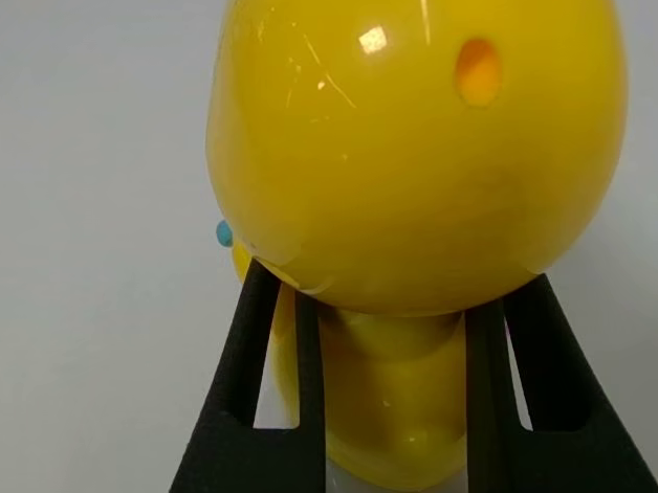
I'd like the distance from the camera to pixel [479, 186]. Answer in a sentence. -> The distance between the lens and pixel [479, 186] is 7.5 cm.
I'd like the distance from the camera to pixel [641, 350]. Answer in a sentence. -> The distance between the lens and pixel [641, 350] is 16.7 cm.
I'd like the distance from the camera to pixel [547, 244]. Answer in a sentence. -> The distance between the lens and pixel [547, 244] is 8.3 cm.
I'd like the distance from the camera to pixel [535, 77]. Answer in a sentence. -> The distance between the lens and pixel [535, 77] is 7.2 cm.
